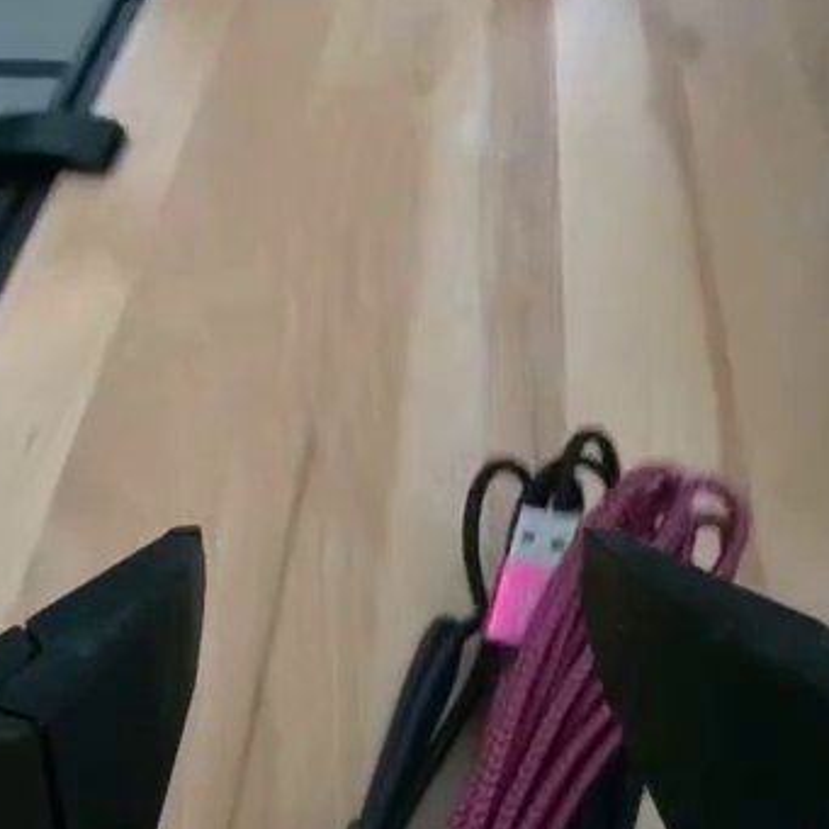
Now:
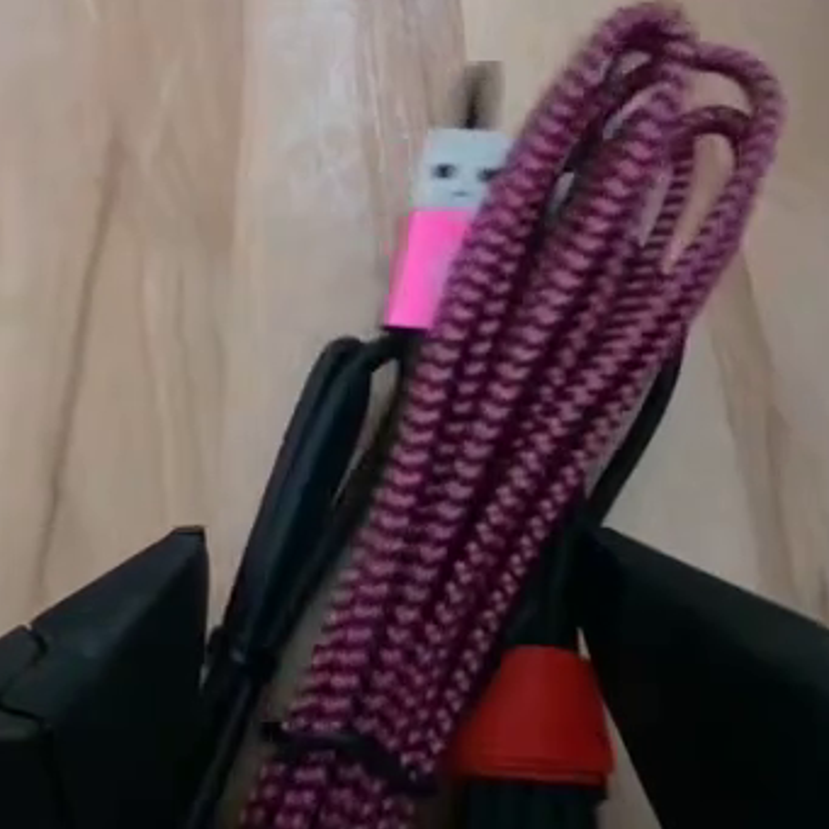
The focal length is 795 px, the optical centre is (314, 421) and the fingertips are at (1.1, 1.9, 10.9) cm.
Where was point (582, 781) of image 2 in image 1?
out of view
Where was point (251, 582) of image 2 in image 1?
[378, 790]
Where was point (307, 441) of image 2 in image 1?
[419, 690]
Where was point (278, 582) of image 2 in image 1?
[395, 797]
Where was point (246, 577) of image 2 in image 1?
[376, 786]
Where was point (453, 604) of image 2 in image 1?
out of view
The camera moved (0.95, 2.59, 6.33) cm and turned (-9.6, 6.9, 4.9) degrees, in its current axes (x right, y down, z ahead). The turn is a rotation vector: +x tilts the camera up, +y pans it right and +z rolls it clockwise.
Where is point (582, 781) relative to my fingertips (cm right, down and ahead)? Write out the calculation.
Match in image 1: out of view, so can't triangulate
Depth by eye: about 9.3 cm
Right of the camera = (x - centre x) * depth / focal length = (582 - 314) * 9.3 / 795 = 3.1 cm
Down from the camera = (y - centre y) * depth / focal length = (781 - 421) * 9.3 / 795 = 4.2 cm
Offset = (right, down, depth) - fingertips = (3.1, 4.2, 9.3) - (1.1, 1.9, 10.9) = (2.0, 2.3, -1.6) cm
Would closing now pinch that exact spot? maybe
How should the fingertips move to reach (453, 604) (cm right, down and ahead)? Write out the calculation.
Match in image 1: out of view, so can't triangulate
Depth by eye: about 9.0 cm
Right of the camera = (x - centre x) * depth / focal length = (453 - 314) * 9.0 / 795 = 1.6 cm
Down from the camera = (y - centre y) * depth / focal length = (604 - 421) * 9.0 / 795 = 2.1 cm
Offset = (right, down, depth) - fingertips = (1.6, 2.1, 9.0) - (1.1, 1.9, 10.9) = (0.5, 0.2, -1.9) cm
Would closing now pinch that exact spot? yes
